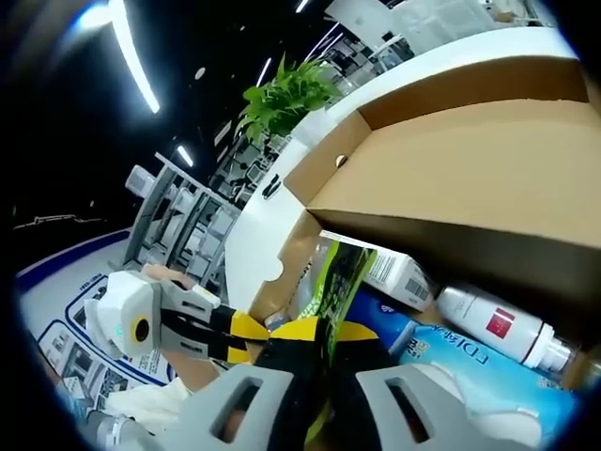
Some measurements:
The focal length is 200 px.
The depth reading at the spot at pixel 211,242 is 227.3 cm.
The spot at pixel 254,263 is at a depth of 61.1 cm.
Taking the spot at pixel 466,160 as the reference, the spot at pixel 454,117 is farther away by 3.8 cm.
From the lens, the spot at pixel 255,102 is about 53.4 cm away.
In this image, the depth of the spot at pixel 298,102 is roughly 54.1 cm.
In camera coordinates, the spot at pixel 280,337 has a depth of 8.2 cm.
